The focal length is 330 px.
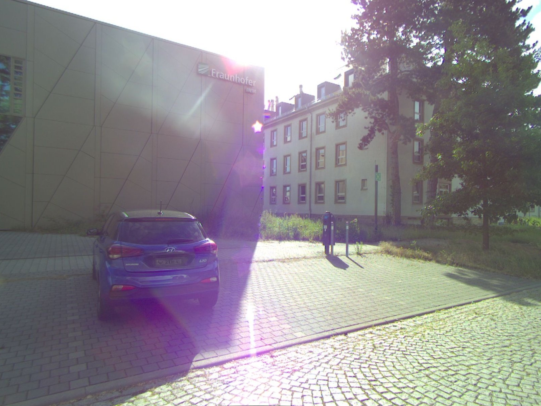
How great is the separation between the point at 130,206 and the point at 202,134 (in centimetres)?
561

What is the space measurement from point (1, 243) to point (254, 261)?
7864 mm

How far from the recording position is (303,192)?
3694 cm

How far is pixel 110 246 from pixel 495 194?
11.4m

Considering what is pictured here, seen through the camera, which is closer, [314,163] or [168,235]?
[168,235]

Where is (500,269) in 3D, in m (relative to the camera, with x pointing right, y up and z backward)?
(6.20, -1.73, -9.15)

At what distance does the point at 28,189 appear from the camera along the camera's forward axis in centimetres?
1467

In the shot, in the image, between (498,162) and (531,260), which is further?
(498,162)

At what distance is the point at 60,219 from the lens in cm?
1530

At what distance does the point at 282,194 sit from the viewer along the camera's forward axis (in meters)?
40.1

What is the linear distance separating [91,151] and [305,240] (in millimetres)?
11079

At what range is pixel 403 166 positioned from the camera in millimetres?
29030

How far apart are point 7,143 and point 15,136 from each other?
41cm

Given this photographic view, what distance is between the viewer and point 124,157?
664 inches

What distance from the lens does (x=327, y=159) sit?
110 ft

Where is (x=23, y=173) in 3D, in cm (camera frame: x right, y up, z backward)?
(-1104, 128, -1454)

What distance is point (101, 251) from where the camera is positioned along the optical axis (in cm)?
436

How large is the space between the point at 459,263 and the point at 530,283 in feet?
7.33

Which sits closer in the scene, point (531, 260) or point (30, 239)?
point (531, 260)

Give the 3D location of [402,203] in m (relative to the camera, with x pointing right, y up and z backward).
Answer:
(11.32, -0.02, -28.93)

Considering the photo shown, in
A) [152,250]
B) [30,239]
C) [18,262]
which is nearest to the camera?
[152,250]

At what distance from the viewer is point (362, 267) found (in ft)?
28.8

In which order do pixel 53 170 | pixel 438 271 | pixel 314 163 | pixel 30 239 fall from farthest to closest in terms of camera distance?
pixel 314 163, pixel 53 170, pixel 30 239, pixel 438 271
